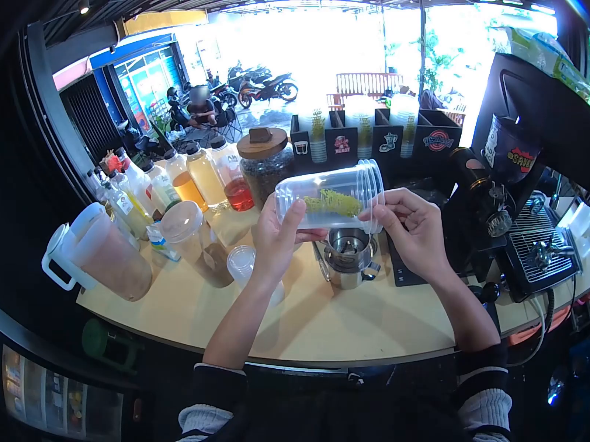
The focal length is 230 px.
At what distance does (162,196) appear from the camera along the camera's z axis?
2.194 feet

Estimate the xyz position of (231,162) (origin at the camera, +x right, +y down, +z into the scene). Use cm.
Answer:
(-18.6, -17.2, 63.6)

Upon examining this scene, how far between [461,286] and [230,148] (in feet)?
1.905

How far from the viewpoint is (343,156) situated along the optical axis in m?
0.487

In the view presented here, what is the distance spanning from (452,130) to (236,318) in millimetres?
580

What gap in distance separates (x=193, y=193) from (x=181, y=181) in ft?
0.295

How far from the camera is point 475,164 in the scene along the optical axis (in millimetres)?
349

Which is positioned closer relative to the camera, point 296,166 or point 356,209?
point 356,209

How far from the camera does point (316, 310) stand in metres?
0.436

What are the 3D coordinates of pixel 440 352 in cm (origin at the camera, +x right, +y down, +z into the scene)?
(29.5, 26.9, 33.4)

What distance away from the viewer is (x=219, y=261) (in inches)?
18.78

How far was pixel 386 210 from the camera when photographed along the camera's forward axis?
0.732 feet

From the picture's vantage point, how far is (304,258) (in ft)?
1.746

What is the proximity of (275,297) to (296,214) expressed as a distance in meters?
0.286

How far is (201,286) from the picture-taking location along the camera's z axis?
522 mm

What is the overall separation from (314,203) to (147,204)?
690 mm

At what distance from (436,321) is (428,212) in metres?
0.317

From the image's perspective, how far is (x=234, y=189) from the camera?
66.1 cm

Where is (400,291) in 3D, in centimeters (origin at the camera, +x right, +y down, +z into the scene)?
(22.4, 14.9, 42.7)
